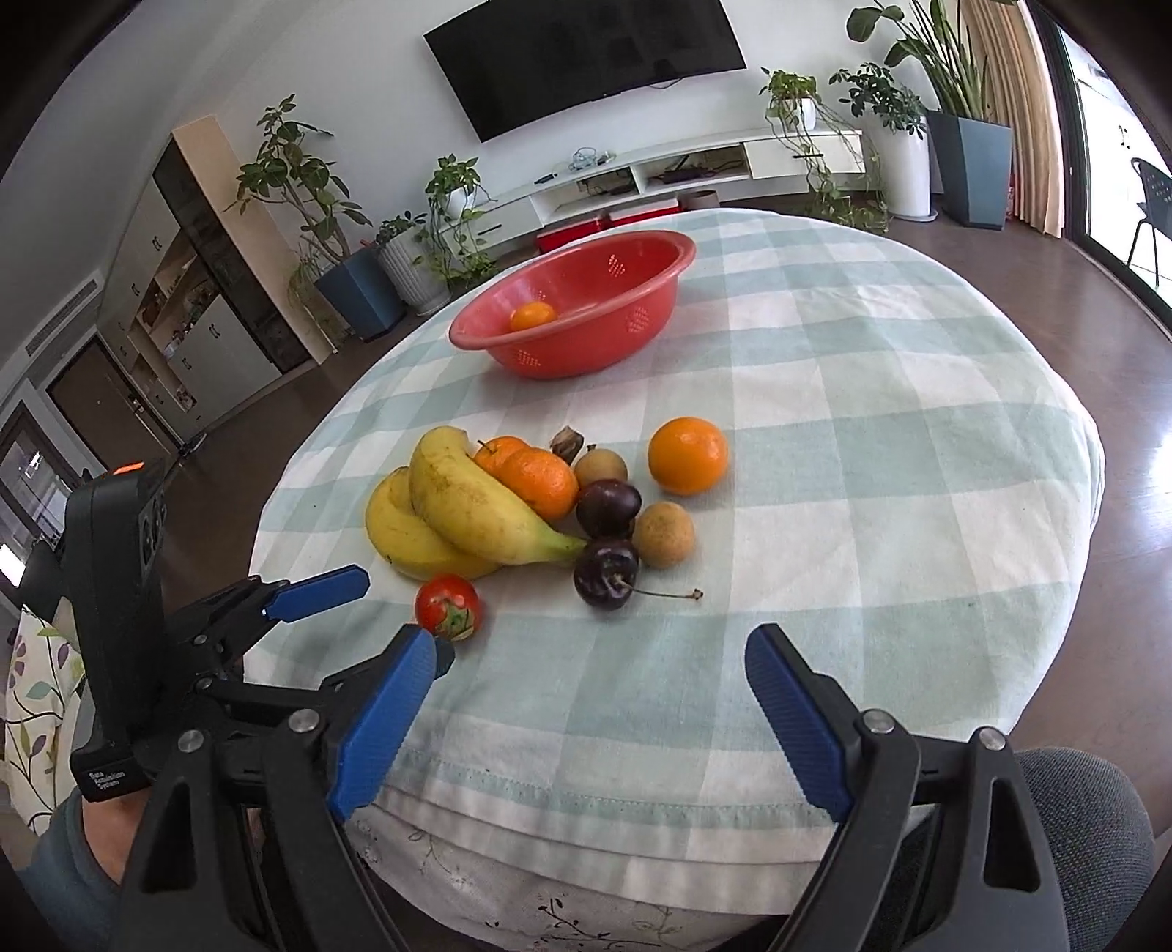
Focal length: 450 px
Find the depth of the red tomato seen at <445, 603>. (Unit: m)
approximately 0.189m

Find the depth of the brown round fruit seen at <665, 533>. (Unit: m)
approximately 0.177m

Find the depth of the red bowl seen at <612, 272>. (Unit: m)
approximately 0.366m

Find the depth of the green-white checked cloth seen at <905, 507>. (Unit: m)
approximately 0.161m

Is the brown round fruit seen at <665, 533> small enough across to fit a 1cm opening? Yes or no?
no

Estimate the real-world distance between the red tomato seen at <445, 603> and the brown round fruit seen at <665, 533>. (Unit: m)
approximately 0.099m

